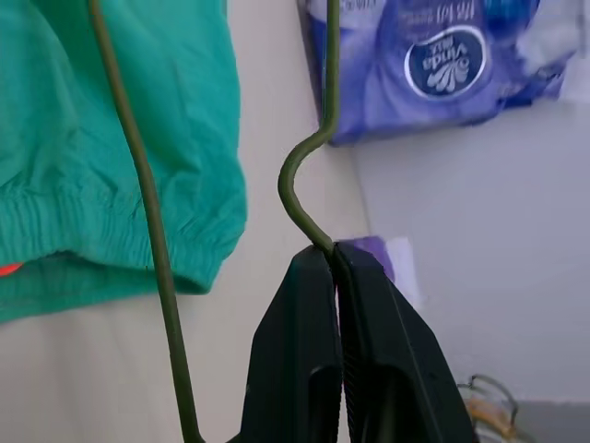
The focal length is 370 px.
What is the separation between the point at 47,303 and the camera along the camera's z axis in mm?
142

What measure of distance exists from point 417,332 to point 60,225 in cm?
13.1

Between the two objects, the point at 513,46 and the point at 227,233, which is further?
the point at 513,46

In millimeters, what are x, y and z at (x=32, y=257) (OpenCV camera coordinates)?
(-91, 13, 127)

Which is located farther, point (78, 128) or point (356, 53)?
point (356, 53)

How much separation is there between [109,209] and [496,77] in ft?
1.811

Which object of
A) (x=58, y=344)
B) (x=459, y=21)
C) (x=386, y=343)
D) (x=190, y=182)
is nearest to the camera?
(x=386, y=343)

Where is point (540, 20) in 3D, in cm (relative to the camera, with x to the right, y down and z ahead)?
(34.5, -27.6, 49.6)

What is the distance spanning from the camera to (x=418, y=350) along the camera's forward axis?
0.064m

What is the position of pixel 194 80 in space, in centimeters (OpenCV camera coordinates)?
(-6.2, -9.2, 23.6)

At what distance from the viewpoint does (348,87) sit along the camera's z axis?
0.514 m

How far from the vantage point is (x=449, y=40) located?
498 mm

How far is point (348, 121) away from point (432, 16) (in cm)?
18.2

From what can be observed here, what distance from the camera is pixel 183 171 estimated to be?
0.668 ft

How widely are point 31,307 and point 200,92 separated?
0.159 m

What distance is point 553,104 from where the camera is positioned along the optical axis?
55.7cm

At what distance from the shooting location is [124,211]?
162mm

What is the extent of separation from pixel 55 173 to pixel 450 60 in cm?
52.2

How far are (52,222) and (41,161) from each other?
2.4 cm

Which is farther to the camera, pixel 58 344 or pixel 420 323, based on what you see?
pixel 58 344

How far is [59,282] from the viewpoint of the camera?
146mm

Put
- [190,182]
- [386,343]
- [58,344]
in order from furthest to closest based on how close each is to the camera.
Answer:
[190,182] → [58,344] → [386,343]

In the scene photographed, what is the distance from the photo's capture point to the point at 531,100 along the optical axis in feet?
1.779
